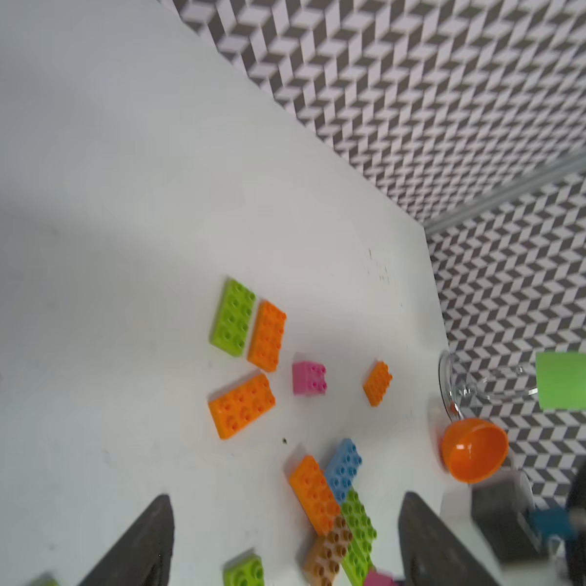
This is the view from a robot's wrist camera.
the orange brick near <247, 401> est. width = 3 centimeters
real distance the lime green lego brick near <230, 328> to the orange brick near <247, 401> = 6 centimeters
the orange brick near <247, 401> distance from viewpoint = 30 centimeters
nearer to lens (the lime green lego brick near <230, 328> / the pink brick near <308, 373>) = the lime green lego brick
